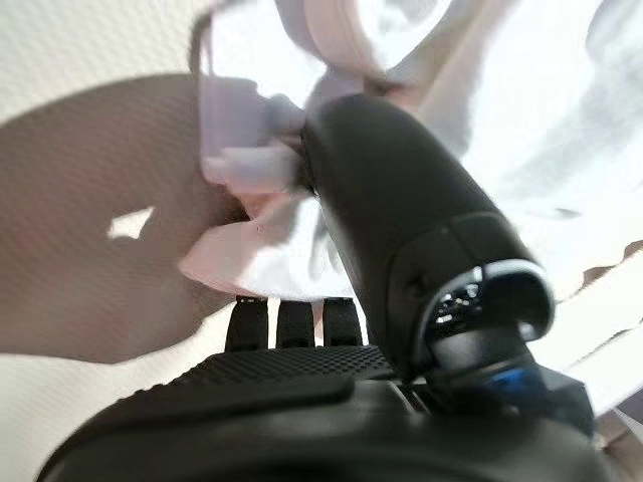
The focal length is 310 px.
What depth would a depth sensor at the camera report for the point at <386, 20>?
10.4 centimetres.
